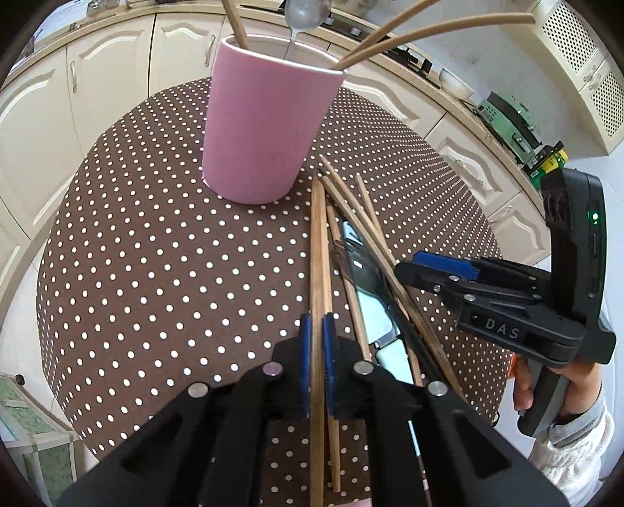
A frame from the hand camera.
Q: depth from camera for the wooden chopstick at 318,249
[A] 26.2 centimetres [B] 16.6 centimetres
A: [B] 16.6 centimetres
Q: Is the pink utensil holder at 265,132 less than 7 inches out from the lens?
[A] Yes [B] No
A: [A] Yes
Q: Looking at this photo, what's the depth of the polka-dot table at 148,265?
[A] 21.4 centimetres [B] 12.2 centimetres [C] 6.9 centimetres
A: [B] 12.2 centimetres
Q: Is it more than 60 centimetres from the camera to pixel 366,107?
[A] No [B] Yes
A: [A] No
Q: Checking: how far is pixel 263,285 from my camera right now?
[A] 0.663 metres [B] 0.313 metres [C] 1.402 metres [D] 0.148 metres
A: [D] 0.148 metres
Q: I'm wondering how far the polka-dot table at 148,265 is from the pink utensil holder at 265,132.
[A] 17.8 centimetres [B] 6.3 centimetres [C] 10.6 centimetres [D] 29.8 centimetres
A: [C] 10.6 centimetres
